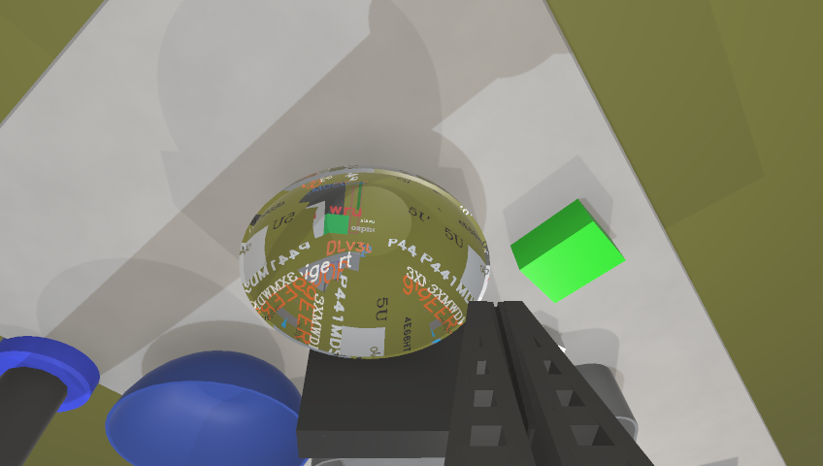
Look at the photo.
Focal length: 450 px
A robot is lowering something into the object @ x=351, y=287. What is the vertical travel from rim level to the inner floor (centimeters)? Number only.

6.5

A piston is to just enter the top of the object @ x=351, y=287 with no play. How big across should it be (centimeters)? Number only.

15.6

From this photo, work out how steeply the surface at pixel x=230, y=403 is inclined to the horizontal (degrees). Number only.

8

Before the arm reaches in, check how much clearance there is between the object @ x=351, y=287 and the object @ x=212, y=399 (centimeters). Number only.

7.0

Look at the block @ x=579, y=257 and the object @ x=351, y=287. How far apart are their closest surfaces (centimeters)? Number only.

4.8

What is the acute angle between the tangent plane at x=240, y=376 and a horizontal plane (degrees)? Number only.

77

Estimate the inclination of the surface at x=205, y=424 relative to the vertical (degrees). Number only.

43

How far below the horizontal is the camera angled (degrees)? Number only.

54

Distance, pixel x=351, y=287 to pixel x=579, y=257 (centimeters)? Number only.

17.8

